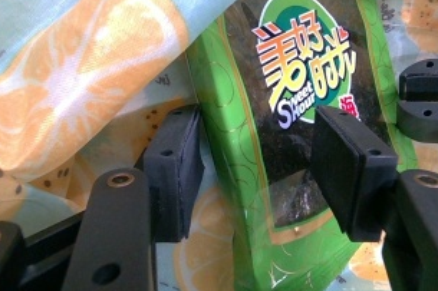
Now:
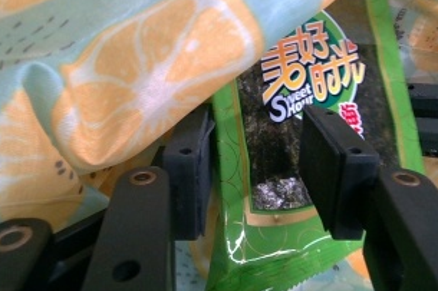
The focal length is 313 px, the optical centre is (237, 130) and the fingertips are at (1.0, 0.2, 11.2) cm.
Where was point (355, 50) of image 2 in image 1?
[346, 38]
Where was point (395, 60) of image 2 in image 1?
[382, 44]
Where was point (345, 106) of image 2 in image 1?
[344, 99]
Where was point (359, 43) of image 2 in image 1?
[350, 30]
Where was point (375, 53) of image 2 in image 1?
[365, 39]
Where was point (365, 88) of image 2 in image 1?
[358, 77]
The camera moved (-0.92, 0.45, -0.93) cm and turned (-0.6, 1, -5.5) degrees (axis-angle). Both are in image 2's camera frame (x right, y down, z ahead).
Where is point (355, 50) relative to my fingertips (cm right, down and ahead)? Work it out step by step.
Match in image 1: (346, 38)
Lens distortion: small
Without the rotation = (346, 38) rotated by (0.6, -1, 5.5) degrees = (349, 46)
Parallax in x = 349 - 355 = -6 px, too small to triangulate
Depth ≈ 14.2 cm
Right of the camera = (x - centre x) × depth / focal length = (355 - 237) × 14.2 / 313 = 5.4 cm
Down from the camera = (y - centre y) × depth / focal length = (50 - 130) × 14.2 / 313 = -3.6 cm
From the fingertips = (right, down, depth) - fingertips = (5.4, -3.6, 14.2) - (1.0, 0.2, 11.2) = (4.4, -3.8, 3.0) cm
Between the fingers? no
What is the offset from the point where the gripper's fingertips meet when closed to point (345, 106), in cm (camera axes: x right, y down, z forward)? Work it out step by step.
Match in image 1: (344, 99)
Lens distortion: small
Without the rotation = (344, 99) rotated by (0.6, -1, 5.5) degrees = (341, 106)
Parallax in x = 341 - 345 = -4 px, too small to triangulate
Depth ≈ 13.5 cm
Right of the camera = (x - centre x) × depth / focal length = (345 - 237) × 13.5 / 313 = 4.7 cm
Down from the camera = (y - centre y) × depth / focal length = (106 - 130) × 13.5 / 313 = -1.0 cm
From the fingertips = (right, down, depth) - fingertips = (4.7, -1.0, 13.5) - (1.0, 0.2, 11.2) = (3.7, -1.2, 2.3) cm
Between the fingers? no
